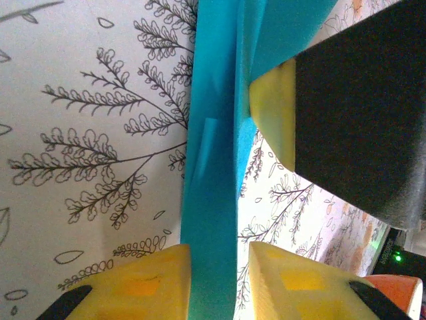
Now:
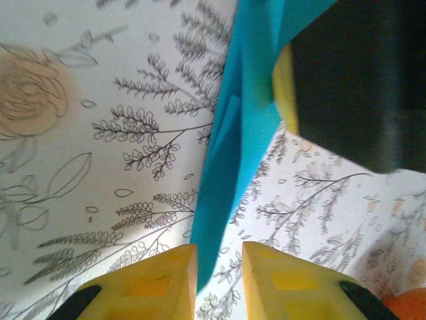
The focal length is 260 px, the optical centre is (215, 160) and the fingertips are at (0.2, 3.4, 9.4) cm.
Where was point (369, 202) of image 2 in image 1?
[327, 205]
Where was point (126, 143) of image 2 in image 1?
[69, 184]
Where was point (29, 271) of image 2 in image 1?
out of view
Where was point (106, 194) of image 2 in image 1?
[40, 264]
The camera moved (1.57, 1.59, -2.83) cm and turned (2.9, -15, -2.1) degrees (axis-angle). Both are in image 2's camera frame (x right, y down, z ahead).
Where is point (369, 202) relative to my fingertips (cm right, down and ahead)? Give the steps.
In image 1: (327, 205)
Lens distortion: small
Corrected for the turn = (327, 205) rotated by (-2.9, 15, 2.1) degrees = (420, 234)
Parallax in x = 420 − 369 = 51 px
Pixels from centre = 420 − 215 = 205 px
Depth = (focal length × move right − pixels from centre × move ahead) ÷ parallax = (260 × 1.57 − 205 × (-2.83)) ÷ 51 = (408.2 − (-580.15)) ÷ 51 = 988.35 ÷ 51 = 19.4 cm
Right of the camera = (x − centre x) × depth ÷ focal length = (369 − 215) × 19.4 ÷ 260 = 11.5 cm
Down from the camera = (y − centre y) × depth ÷ focal length = (202 − 160) × 19.4 ÷ 260 = 3.1 cm
Offset = (right, down, depth) − fingertips = (11.5, 3.1, 19.4) − (0.2, 3.4, 9.4) = (11.3, -0.3, 10.0) cm
Between the fingers? no
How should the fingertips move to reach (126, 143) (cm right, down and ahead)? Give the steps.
In image 1: (69, 184)
Lens distortion: small
Corrected for the turn = (69, 184) rotated by (-2.9, 15, 2.1) degrees = (147, 191)
Parallax in y = 191 − 143 = 48 px
Pixels from centre = 191 − 160 = 31 px
Depth = (focal length × move down − pixels from centre × move ahead) ÷ parallax = (260 × 1.59 − 31 × (-2.83)) ÷ 48 = (413.4 − (-87.73)) ÷ 48 = 501.13 ÷ 48 = 10.4 cm
Right of the camera = (x − centre x) × depth ÷ focal length = (126 − 215) × 10.4 ÷ 260 = -3.6 cm
Down from the camera = (y − centre y) × depth ÷ focal length = (143 − 160) × 10.4 ÷ 260 = -0.7 cm
Offset = (right, down, depth) − fingertips = (-3.6, -0.7, 10.4) − (0.2, 3.4, 9.4) = (-3.8, -4.1, 1.0) cm
Between the fingers? no
